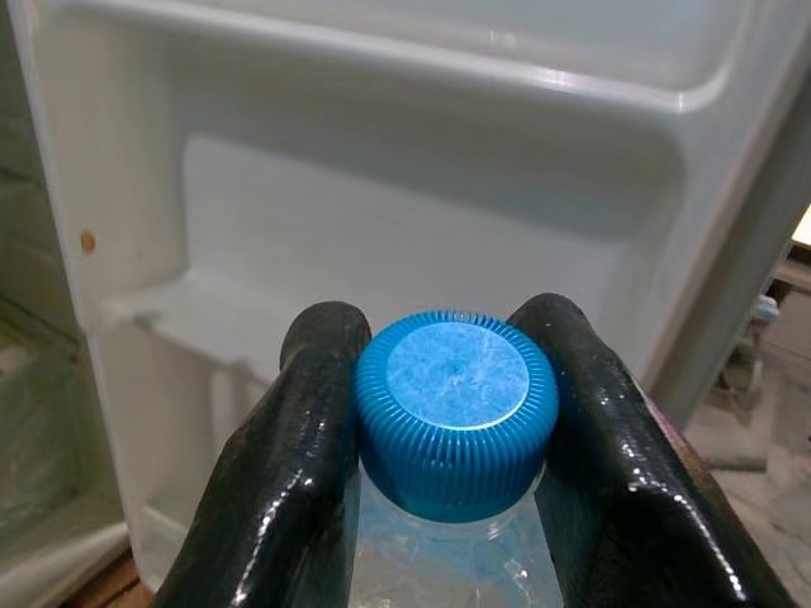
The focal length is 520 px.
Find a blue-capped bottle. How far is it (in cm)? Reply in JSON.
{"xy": [458, 393], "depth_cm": 7.0}
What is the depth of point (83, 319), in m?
0.348
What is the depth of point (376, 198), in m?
0.301
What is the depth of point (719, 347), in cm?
23.9
